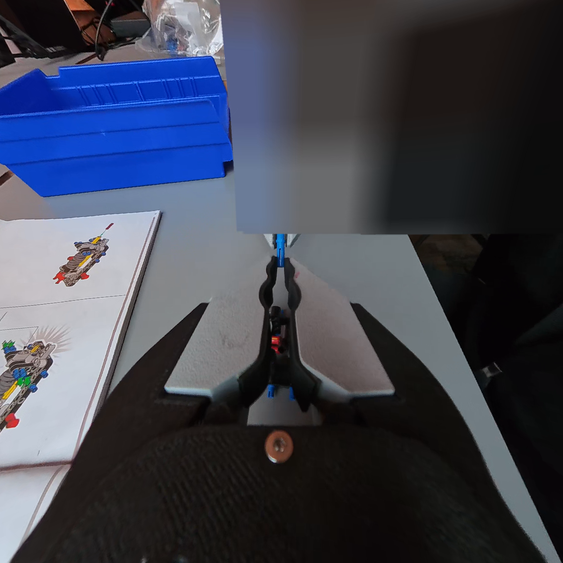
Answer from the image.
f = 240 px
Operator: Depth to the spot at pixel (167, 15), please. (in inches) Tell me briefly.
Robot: It's 16.3 inches away.
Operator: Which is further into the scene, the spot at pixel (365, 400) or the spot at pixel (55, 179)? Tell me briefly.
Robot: That would be the spot at pixel (55, 179).
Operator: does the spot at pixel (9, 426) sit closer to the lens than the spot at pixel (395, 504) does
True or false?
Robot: False.
